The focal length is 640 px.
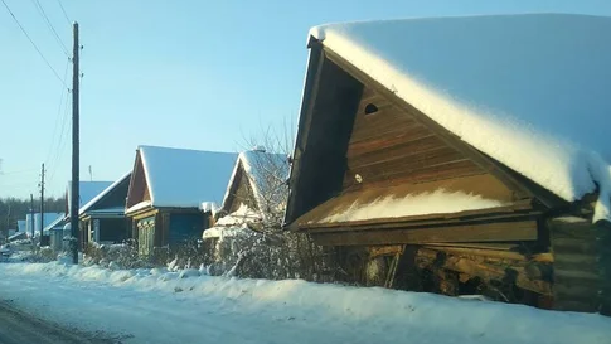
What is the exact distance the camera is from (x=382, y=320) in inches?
314

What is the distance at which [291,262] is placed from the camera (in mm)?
14461

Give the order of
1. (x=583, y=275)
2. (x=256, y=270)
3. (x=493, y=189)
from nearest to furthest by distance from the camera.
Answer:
(x=583, y=275) → (x=493, y=189) → (x=256, y=270)

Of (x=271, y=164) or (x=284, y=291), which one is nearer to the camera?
(x=284, y=291)

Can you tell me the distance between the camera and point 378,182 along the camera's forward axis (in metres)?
12.0

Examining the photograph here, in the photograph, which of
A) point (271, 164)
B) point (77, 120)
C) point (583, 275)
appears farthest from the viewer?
point (77, 120)

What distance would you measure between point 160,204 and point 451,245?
76.4 feet

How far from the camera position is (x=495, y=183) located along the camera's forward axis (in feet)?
28.8

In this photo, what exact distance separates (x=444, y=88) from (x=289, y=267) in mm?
6949

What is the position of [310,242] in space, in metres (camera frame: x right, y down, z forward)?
(0.11, 1.50, 13.68)

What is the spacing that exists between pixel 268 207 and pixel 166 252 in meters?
6.88

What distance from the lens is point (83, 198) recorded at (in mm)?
52737

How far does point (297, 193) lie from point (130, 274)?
629 centimetres

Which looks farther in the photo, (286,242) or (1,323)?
(286,242)

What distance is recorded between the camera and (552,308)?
7.73m

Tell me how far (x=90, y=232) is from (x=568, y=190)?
41852 mm

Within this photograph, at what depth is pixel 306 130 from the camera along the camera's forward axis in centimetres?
1230

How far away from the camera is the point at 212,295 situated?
39.0 ft

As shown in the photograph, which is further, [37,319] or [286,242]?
[286,242]

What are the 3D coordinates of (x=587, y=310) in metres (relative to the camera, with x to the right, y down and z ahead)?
(3.04, 1.49, 6.88)

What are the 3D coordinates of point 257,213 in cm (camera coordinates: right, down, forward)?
(-131, 114, 1760)

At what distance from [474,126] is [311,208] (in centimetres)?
609

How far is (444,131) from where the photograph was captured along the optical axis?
8.47m
